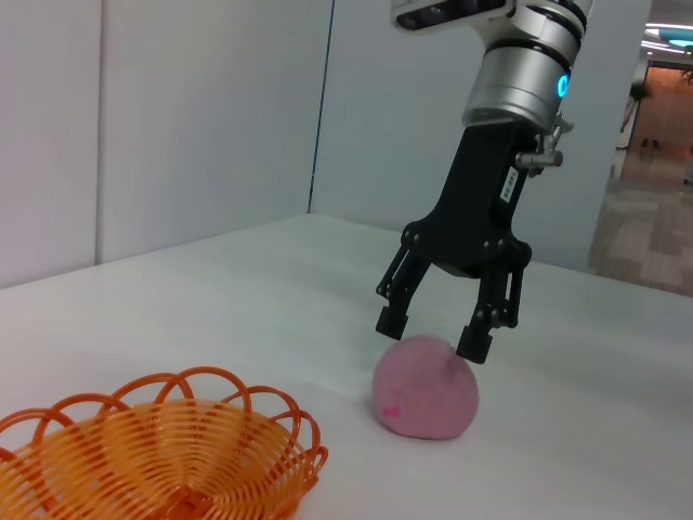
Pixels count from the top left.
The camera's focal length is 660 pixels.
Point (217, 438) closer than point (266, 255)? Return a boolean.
True
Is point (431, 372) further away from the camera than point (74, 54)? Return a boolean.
False
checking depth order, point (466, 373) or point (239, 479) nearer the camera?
point (239, 479)
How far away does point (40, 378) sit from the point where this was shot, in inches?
15.3
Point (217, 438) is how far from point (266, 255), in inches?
15.2
